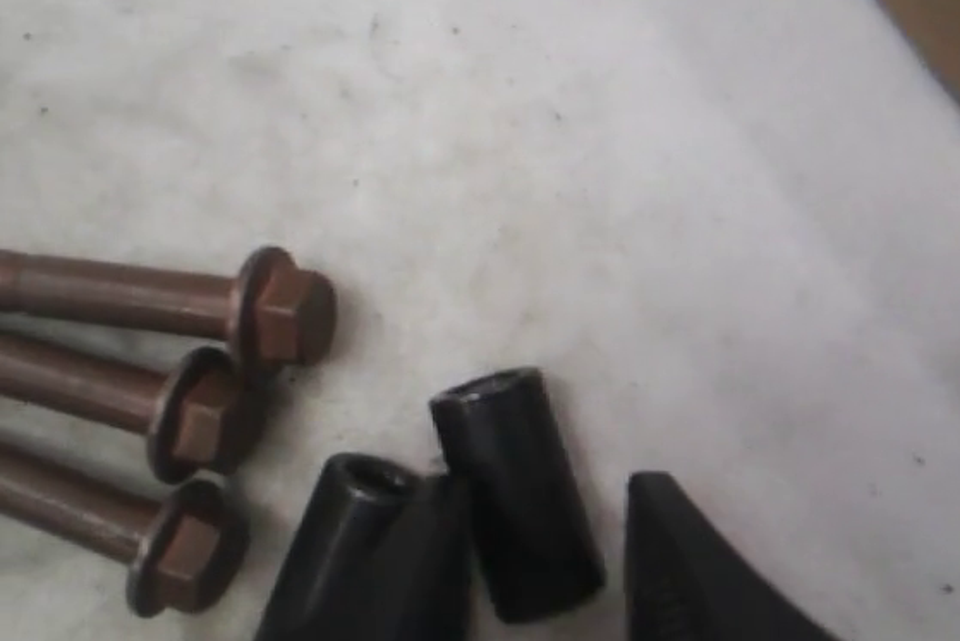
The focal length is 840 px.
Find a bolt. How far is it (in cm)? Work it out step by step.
Location: (196, 415)
Edge pixels: (38, 404), (262, 421)
Size in the image = sqrt((262 - 38)**2 + (421 - 404)**2) = 225 px
True size ~ 3.3 cm
Depth = focal length * true size / size in the image = 840 * 3.3 / 225 = 12.3 cm
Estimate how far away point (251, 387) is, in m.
0.128
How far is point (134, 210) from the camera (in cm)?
13.6
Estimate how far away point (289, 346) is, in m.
0.122
